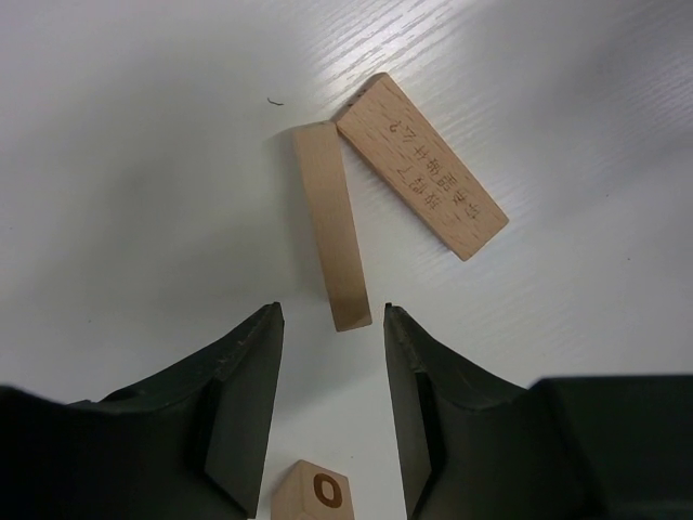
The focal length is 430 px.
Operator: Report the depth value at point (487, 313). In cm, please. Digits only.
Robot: 19.6
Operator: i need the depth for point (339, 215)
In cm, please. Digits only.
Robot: 14.4
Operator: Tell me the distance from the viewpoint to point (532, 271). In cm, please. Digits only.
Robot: 19.1
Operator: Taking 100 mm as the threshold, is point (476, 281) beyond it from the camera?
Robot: Yes
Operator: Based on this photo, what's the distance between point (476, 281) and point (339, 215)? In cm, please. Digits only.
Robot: 7.9
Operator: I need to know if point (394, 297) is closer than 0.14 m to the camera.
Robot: No
